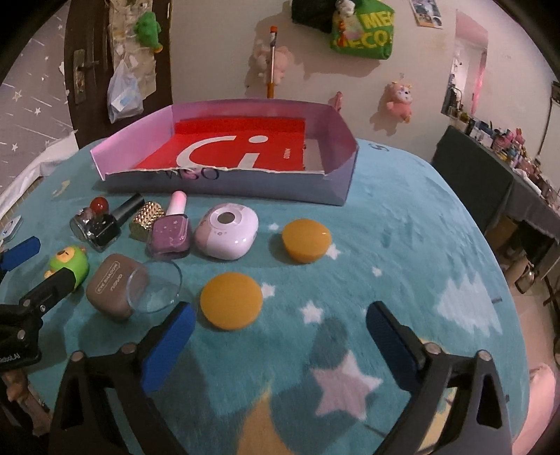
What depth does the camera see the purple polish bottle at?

6.2 in

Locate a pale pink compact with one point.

(228, 236)

